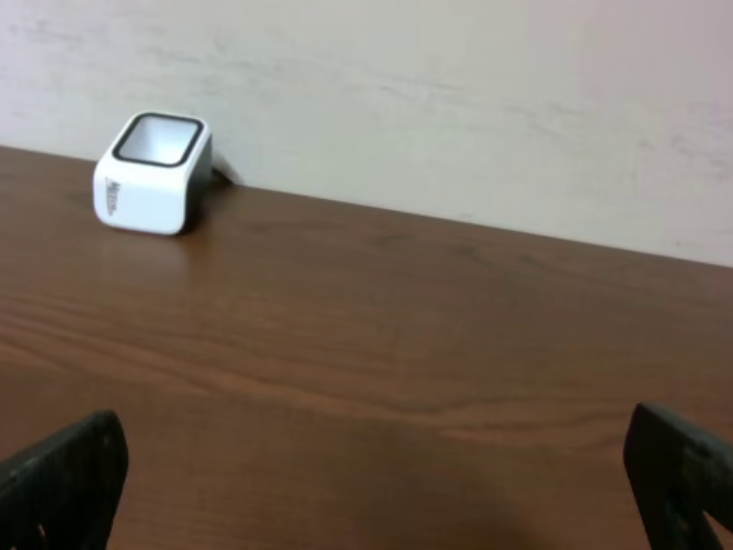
distance the spot at pixel <41, 196> and the scanner seen at <153, 173>
[A] 15.3 cm [B] 26.7 cm
Answer: A
quick check: the scanner seen at <153, 173> or the pale wall seen at <494, 92> closer to cam?
[A] the scanner [B] the pale wall
Answer: A
Camera-to-spot at pixel <83, 378> range?
[A] 31.0 cm [B] 52.3 cm
Answer: A
What is the distance between the pale wall seen at <494, 92> and the spot at pixel <144, 207>, measured point to point?
[A] 57.1 cm [B] 136.0 cm [C] 37.0 cm [D] 88.1 cm
Answer: C
